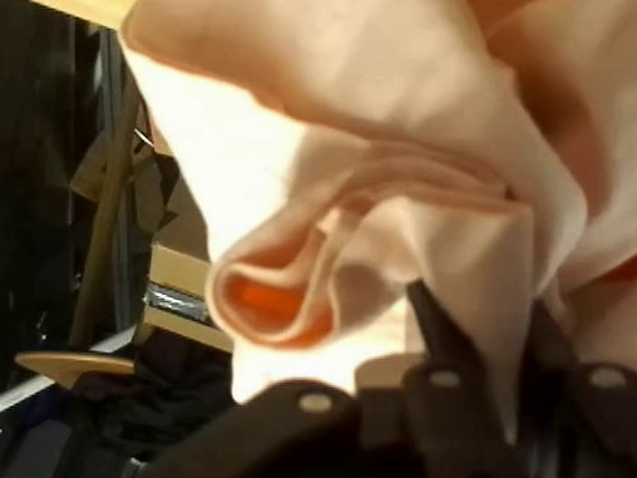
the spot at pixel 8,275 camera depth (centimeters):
187
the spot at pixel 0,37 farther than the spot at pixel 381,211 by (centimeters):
122
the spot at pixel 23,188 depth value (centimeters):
178
